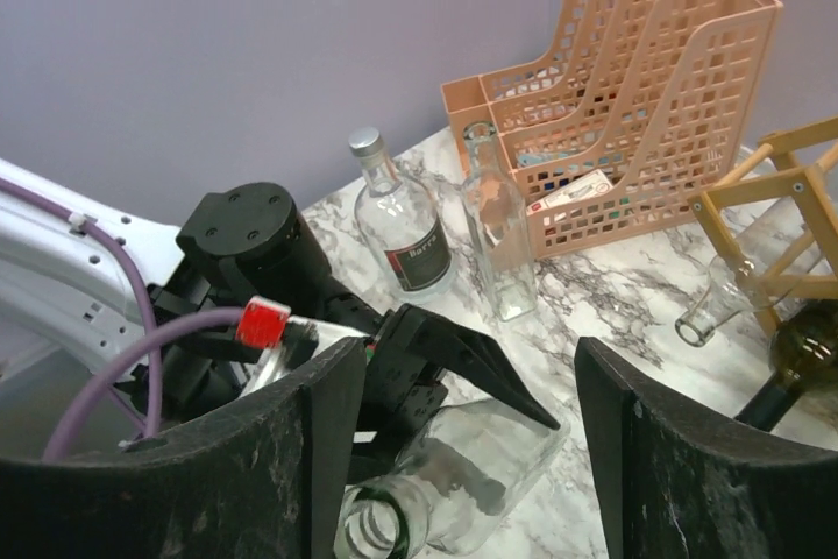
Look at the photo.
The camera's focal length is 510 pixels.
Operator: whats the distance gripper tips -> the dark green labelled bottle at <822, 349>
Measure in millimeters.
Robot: ~407 millimeters
